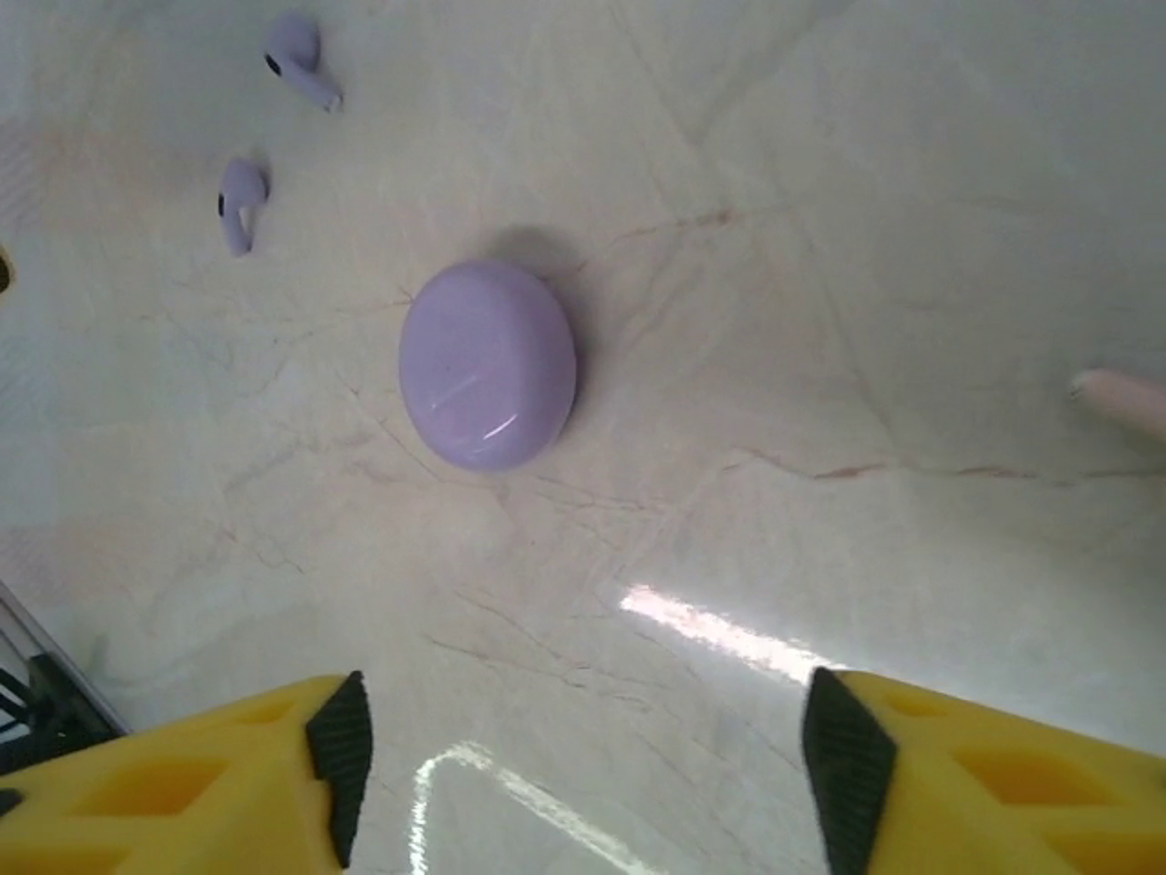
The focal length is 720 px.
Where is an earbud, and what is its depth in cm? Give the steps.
Position in the image: (245, 183)
Opposite edges: (228, 241), (253, 163)
Size in pixels = √((253 − 228)² + (241 − 163)²) = 82 px
Physical size ≈ 2.8 cm
Depth = focal length × physical size / size in pixels = 720 × 2.8 / 82 = 24.6 cm
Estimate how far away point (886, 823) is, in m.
0.070
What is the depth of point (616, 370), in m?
0.159
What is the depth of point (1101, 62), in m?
0.101
